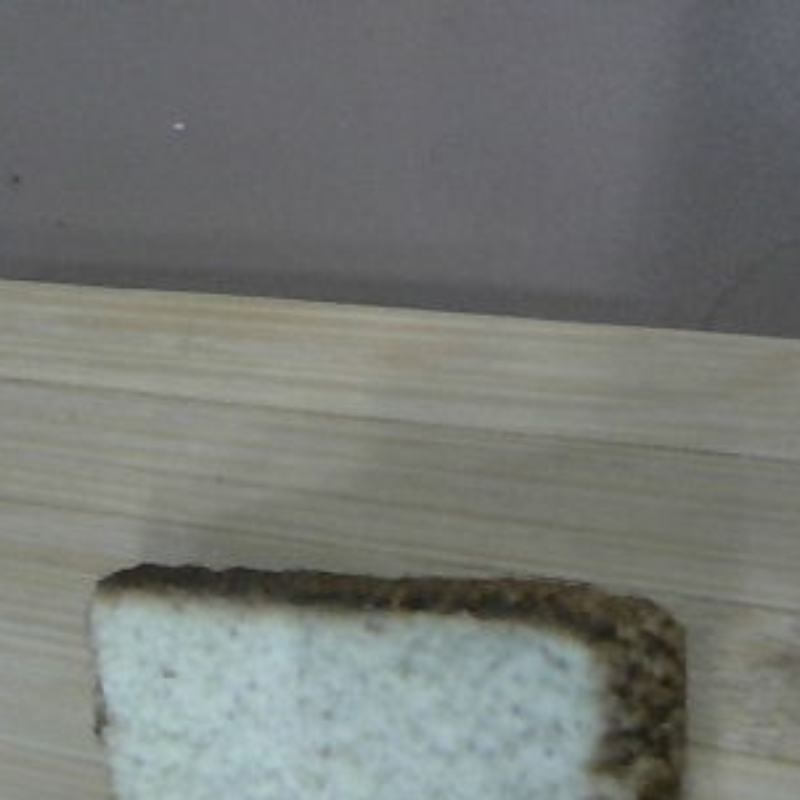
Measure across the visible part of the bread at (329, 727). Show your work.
True size ≈ 8.6 cm
Edges: (99, 727), (682, 727)
Size in pixels = 682 - 99 = 583 px
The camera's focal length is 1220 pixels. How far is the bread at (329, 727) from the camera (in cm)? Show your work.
Distance = focal length · true size / size in pixels = 1220 · 8.6 / 583 = 18.0 cm
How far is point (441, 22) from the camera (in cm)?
24.6
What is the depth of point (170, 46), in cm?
26.4
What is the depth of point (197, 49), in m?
0.26
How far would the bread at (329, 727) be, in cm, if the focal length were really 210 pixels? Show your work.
Distance = focal length · true size / size in pixels = 210 · 8.6 / 583 = 3.1 cm
